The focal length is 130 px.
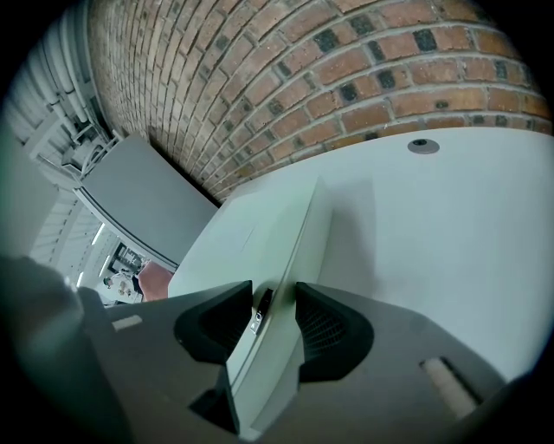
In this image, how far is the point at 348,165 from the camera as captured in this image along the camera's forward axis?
234mm

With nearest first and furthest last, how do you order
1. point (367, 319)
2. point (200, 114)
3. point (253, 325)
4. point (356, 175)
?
1. point (367, 319)
2. point (253, 325)
3. point (356, 175)
4. point (200, 114)

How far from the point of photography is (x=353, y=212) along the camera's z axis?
167mm

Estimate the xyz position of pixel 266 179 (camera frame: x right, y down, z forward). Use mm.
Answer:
(-37, -145, 471)

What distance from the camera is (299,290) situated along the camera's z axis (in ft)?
0.312

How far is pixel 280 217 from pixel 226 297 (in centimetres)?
8.9

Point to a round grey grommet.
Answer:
(423, 145)

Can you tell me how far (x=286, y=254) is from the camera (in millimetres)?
110

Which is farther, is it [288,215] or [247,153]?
[247,153]

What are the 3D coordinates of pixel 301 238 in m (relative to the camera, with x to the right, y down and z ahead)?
(0.023, 0.017, 0.113)

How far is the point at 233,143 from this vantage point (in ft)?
1.484

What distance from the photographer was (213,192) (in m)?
0.935

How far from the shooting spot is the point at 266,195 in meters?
0.181

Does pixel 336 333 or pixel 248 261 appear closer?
pixel 336 333

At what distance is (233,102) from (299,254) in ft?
1.497

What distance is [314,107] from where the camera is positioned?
249mm

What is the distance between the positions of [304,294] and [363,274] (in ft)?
0.249

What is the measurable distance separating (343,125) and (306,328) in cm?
37.8
